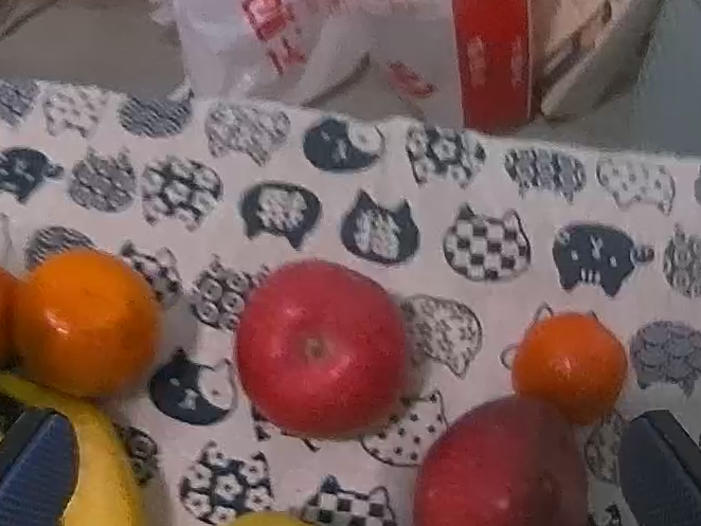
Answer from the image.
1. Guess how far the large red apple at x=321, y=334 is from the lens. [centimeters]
23.6 cm, roughly.
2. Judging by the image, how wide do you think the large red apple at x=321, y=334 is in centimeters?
6.5 cm
